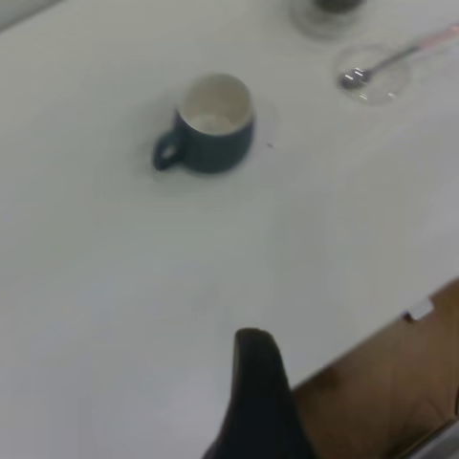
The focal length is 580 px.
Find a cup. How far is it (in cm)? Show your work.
Position in the image: (208, 141)
Opposite edges: (202, 172), (208, 75)
Size in the image = sqrt((208 - 202)^2 + (172 - 75)^2) = 97 px
True size: about 10.7 cm
Depth = focal length * true size / size in the image = 580 * 10.7 / 97 = 64.0 cm
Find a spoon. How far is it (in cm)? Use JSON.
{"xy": [356, 78], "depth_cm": 72.1}
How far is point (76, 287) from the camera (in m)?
0.64
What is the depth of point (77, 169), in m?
0.69
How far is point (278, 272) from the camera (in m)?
0.64
